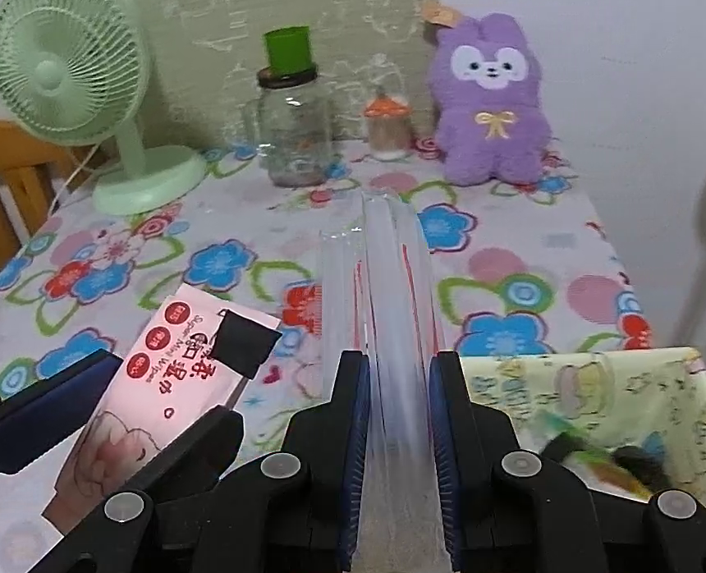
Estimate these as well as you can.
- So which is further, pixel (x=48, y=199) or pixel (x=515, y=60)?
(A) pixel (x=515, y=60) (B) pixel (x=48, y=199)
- B
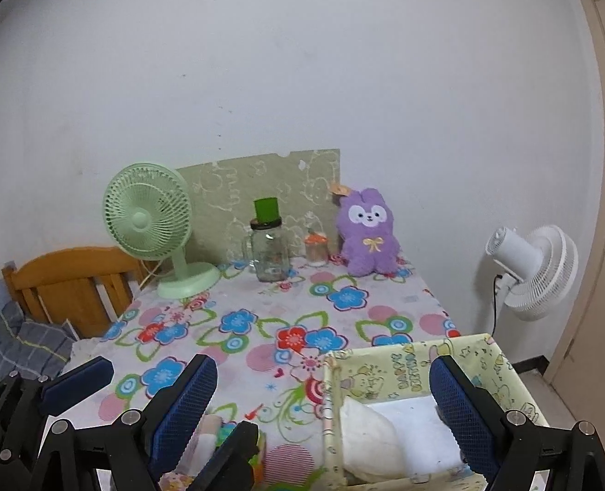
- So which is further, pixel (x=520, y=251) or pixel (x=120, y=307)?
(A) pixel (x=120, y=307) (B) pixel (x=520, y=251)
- A
